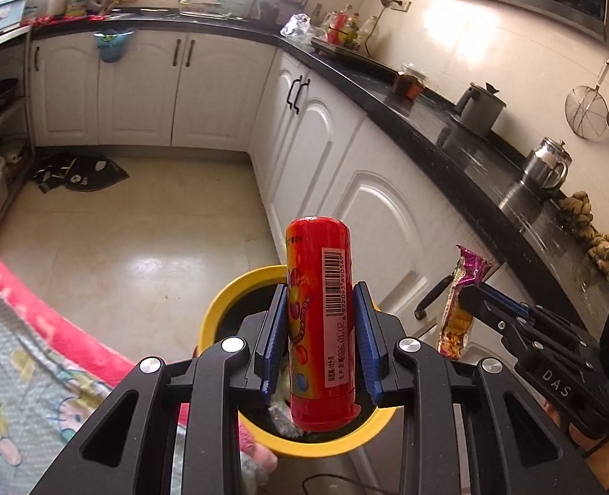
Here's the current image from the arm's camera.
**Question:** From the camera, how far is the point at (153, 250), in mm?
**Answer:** 928mm

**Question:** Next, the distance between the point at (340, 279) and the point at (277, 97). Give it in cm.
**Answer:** 108.4cm

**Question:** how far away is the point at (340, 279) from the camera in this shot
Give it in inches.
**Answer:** 4.3in

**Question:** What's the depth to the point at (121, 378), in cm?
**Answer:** 18.6cm

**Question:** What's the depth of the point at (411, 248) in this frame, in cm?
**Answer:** 41.3cm

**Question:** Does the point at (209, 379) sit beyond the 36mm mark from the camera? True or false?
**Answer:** True

